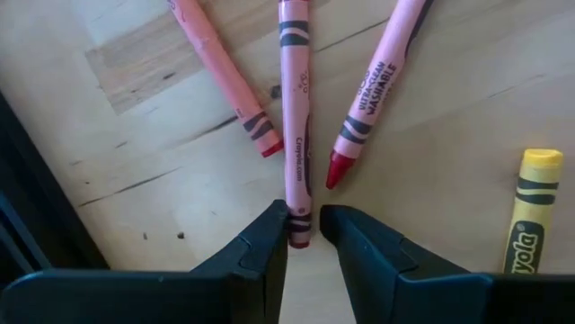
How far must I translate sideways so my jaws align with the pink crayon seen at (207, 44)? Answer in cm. From here, 3.6 cm to the left.
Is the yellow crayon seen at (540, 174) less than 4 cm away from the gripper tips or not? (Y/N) N
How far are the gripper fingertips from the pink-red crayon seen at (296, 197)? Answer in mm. 16 mm, roughly.
